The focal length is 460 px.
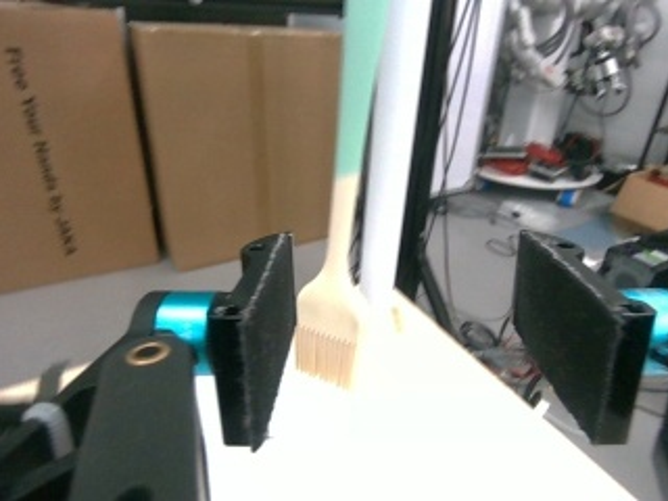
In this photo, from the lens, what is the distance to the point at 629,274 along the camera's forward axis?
138.2 centimetres

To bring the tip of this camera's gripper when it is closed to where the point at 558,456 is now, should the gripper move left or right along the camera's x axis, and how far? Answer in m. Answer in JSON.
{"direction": "right", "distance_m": 0.200}

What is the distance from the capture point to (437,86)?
3.703ft

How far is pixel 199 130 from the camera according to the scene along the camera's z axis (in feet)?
5.471

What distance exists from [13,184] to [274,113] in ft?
3.014

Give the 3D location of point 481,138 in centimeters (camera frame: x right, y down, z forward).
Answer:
(86.8, -65.7, 262.6)

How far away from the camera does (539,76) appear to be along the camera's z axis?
2.470m

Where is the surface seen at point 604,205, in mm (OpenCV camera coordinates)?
(1640, -271, 2654)

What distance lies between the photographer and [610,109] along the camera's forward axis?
2826mm

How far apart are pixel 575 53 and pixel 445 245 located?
4.763ft

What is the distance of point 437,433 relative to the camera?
435 mm

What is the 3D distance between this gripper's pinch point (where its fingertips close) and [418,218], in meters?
1.221

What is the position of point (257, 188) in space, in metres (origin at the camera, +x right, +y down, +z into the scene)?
(-0.311, -0.253, 1.890)

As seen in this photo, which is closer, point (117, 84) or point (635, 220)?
point (117, 84)

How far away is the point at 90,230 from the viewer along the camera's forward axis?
5.718 feet

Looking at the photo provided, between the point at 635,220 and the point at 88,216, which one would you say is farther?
the point at 635,220

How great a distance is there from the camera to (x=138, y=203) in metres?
1.785

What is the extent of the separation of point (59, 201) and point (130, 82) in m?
0.489

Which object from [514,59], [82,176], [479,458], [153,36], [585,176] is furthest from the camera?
[585,176]

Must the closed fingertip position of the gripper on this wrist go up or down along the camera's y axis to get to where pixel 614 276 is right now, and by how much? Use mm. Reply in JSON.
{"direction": "down", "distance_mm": 80}

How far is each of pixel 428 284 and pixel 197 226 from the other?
3.112 ft

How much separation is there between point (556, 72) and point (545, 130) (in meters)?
0.406

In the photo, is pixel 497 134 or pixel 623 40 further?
pixel 497 134

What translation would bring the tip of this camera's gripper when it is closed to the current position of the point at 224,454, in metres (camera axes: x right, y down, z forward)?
(-0.111, 0.173, 0.292)

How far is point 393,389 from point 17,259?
168.3 cm

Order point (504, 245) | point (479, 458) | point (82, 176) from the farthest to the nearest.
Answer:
point (504, 245) > point (82, 176) > point (479, 458)

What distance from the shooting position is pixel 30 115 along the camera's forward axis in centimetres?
149.2
